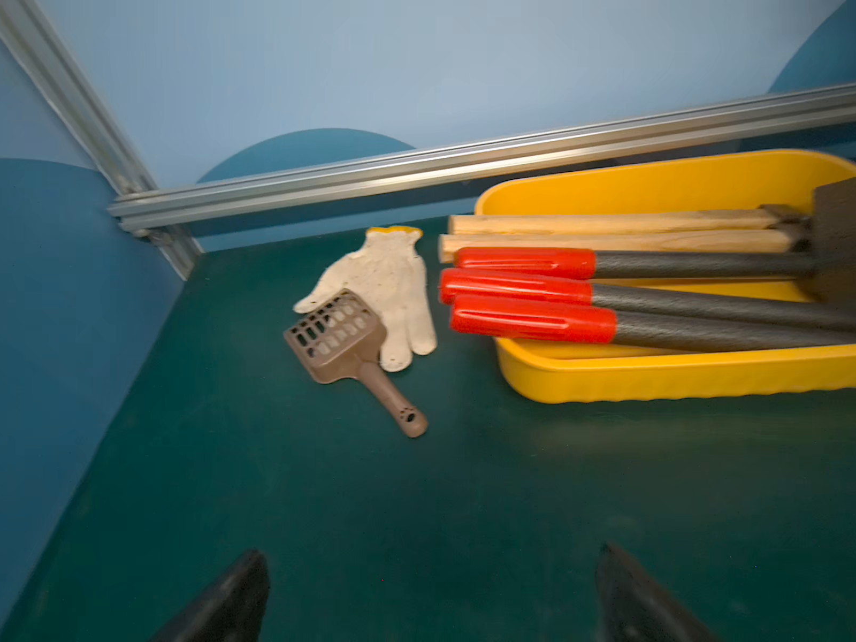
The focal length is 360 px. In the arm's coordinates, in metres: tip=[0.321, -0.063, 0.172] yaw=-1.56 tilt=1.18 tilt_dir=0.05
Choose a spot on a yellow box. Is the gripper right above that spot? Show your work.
Yellow box: at (555, 373)
Where the gripper would land: (458, 626)
Offset right in the picture: about 0.077 m
Offset up in the picture: about 0.127 m
Picture right, in the arm's axes = (cos(yaw), sin(yaw)) = (cos(-1.56), sin(-1.56)) = (0.011, -1.000)
Picture up, in the arm's axes = (-sin(yaw), cos(yaw)) = (1.000, 0.011)
Move = offset right * picture right + offset up * picture up = 0.077 * (0.011, -1.000) + 0.127 * (1.000, 0.011) = (0.128, -0.076) m
Target = tip + move = (0.321, -0.063) + (0.128, -0.076) = (0.449, -0.139) m
Length of the move = sqrt(0.128^2 + (-0.076)^2) = 0.149 m
Lined up (within 0.02 m)? 0.149 >= 0.02, so no
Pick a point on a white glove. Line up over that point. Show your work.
White glove: at (380, 270)
Where the gripper would land: (458, 626)
Offset right in the picture: about -0.071 m
Offset up in the picture: about 0.313 m
Picture right, in the arm's axes = (cos(yaw), sin(yaw)) = (cos(-1.56), sin(-1.56)) = (0.011, -1.000)
Picture up, in the arm's axes = (-sin(yaw), cos(yaw)) = (1.000, 0.011)
Move = offset right * picture right + offset up * picture up = -0.071 * (0.011, -1.000) + 0.313 * (1.000, 0.011) = (0.312, 0.074) m
Target = tip + move = (0.321, -0.063) + (0.312, 0.074) = (0.633, 0.011) m
Length of the move = sqrt(0.312^2 + 0.074^2) = 0.321 m
Lined up before moving (within 0.02 m)? 0.321 >= 0.02, so no
